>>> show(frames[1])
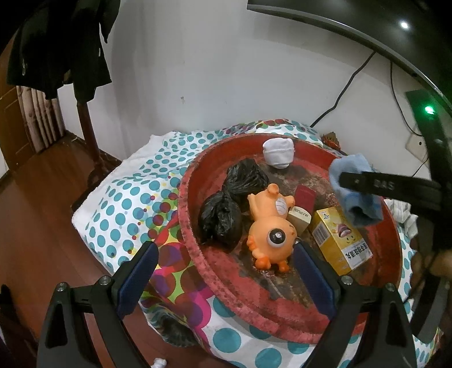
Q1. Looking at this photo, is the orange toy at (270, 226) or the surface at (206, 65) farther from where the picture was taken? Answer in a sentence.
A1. The more distant is the surface at (206, 65).

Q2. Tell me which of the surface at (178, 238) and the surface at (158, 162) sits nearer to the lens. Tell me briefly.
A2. Going with the surface at (178, 238).

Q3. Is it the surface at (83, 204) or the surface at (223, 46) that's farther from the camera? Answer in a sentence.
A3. The surface at (223, 46) is more distant.

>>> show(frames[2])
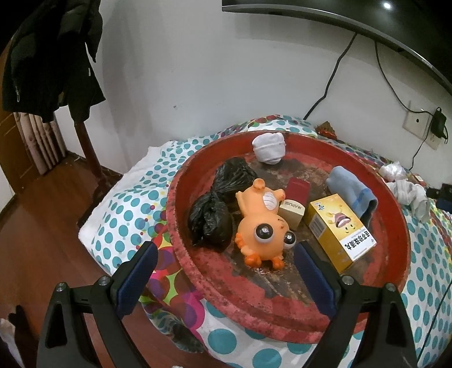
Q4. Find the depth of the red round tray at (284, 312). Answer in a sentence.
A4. I'd estimate 0.120 m.

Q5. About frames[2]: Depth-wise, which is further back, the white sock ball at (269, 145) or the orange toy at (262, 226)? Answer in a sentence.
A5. The white sock ball is further.

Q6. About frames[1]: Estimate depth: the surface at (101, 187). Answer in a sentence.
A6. I'd estimate 0.388 m.

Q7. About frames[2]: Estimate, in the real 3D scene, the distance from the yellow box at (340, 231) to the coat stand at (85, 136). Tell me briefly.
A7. About 0.986 m apart.

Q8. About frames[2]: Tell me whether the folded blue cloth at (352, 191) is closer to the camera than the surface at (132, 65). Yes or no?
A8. yes

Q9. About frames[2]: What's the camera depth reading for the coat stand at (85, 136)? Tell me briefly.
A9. Roughly 0.644 m.

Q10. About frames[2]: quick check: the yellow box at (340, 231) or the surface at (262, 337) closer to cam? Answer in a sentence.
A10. It's the surface at (262, 337).

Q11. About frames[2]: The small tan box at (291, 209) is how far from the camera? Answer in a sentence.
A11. I'd estimate 0.179 m.

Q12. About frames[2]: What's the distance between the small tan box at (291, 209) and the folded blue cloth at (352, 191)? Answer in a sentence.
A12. It comes to 0.091 m.

